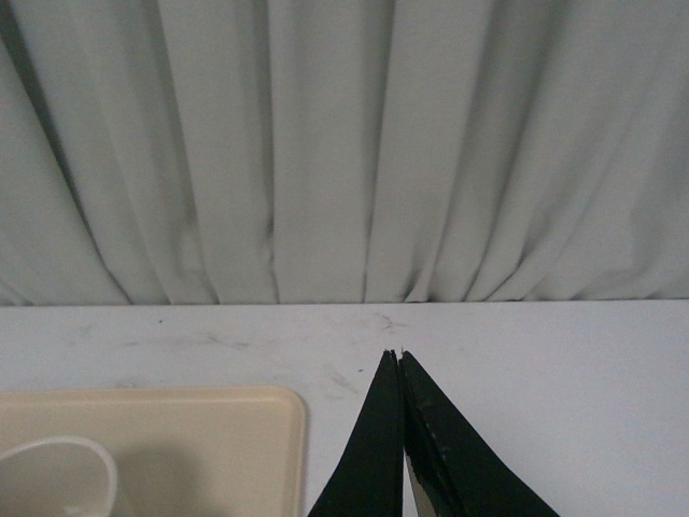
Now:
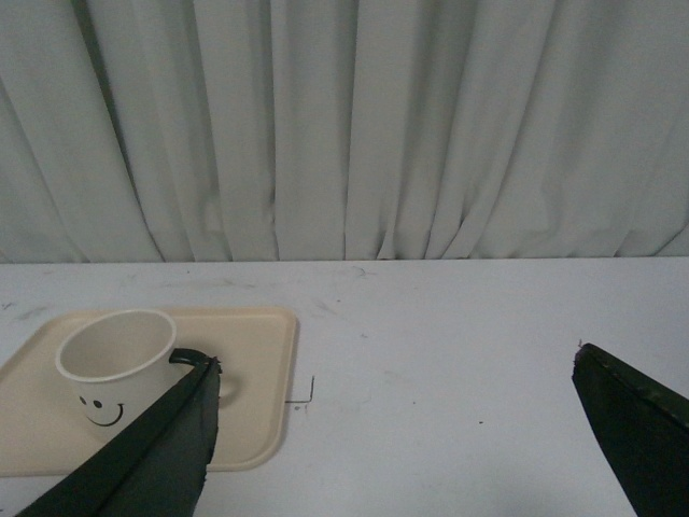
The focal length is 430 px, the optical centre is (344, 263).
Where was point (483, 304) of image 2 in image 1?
[555, 374]
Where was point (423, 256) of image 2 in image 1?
[464, 298]
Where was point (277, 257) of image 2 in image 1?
[277, 300]
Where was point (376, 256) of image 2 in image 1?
[404, 299]
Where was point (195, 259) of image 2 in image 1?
[170, 301]
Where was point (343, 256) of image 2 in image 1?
[362, 299]
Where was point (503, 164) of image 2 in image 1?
[589, 187]
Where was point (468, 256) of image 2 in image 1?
[522, 298]
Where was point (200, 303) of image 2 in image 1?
[174, 373]
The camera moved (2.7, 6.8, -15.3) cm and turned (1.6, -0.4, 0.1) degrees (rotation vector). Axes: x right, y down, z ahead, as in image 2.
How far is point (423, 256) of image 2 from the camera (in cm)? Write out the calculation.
Match in image 1: (464, 298)
Lens distortion: small
Without the rotation = (464, 298) rotated by (-1.6, 0.4, -0.1) degrees = (468, 310)
Shift in y = 310 - 256 = 54 px
Pixels from centre = 310 - 263 = 47 px
Depth = (focal length * move down - pixels from centre * move ahead) / shift = (430 * 6.8 - 47 * (-15.3)) / 54 = (2924 - (-719.1)) / 54 = 3643.1 / 54 = 67.5 cm
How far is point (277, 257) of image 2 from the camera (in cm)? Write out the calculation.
Match in image 1: (277, 300)
Lens distortion: small
Without the rotation = (277, 300) rotated by (-1.6, 0.4, -0.1) degrees = (280, 312)
Shift in y = 312 - 257 = 55 px
Pixels from centre = 312 - 263 = 49 px
Depth = (focal length * move down - pixels from centre * move ahead) / shift = (430 * 6.8 - 49 * (-15.3)) / 55 = (2924 - (-749.7)) / 55 = 3673.7 / 55 = 66.8 cm
